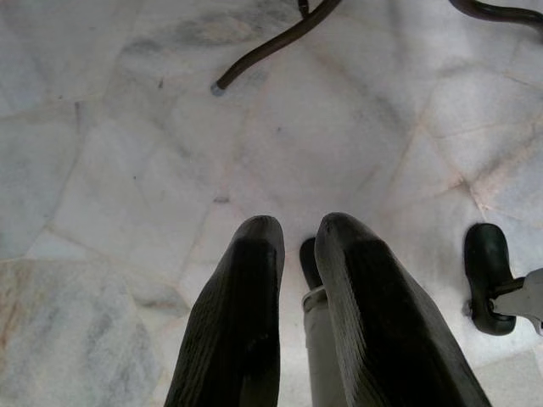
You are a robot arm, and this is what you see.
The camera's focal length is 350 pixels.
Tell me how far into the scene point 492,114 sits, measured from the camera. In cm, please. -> 65
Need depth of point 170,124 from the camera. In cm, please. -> 72
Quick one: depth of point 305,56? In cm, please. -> 69
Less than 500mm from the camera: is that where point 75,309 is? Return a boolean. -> False
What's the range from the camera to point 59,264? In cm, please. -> 74
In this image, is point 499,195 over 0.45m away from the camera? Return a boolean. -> True
